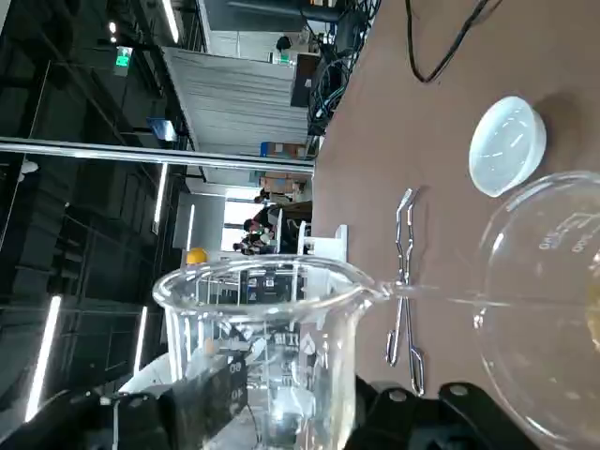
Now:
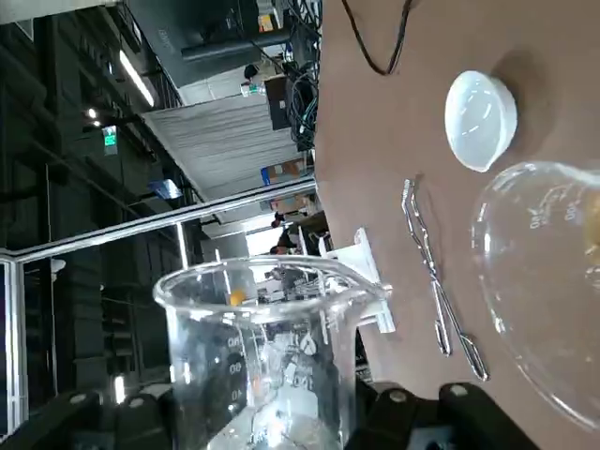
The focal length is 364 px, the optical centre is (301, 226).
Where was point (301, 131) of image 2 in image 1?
[317, 115]
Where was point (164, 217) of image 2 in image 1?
[152, 152]
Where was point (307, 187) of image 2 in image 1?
[303, 172]
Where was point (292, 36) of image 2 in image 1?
[341, 18]
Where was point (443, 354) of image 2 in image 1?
[387, 363]
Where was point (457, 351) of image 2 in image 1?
[402, 362]
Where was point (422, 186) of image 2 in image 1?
[423, 198]
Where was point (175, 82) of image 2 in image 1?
[208, 24]
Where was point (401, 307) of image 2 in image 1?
hidden
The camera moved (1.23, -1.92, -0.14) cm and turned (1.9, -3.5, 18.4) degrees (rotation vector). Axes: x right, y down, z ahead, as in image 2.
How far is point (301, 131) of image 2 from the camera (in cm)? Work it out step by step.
In image 1: (317, 115)
Lens distortion: small
Corrected for the turn = (317, 115) rotated by (-1.9, 3.5, -18.4) degrees = (305, 125)
Shift in y = 125 - 131 = -6 px, too small to triangulate
Depth ~ 111.2 cm
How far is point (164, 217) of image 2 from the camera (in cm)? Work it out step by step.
In image 1: (152, 152)
Lens distortion: small
Corrected for the turn = (152, 152) rotated by (-1.9, 3.5, -18.4) degrees = (164, 212)
Shift in y = 212 - 217 = -5 px, too small to triangulate
Depth ~ 132.1 cm
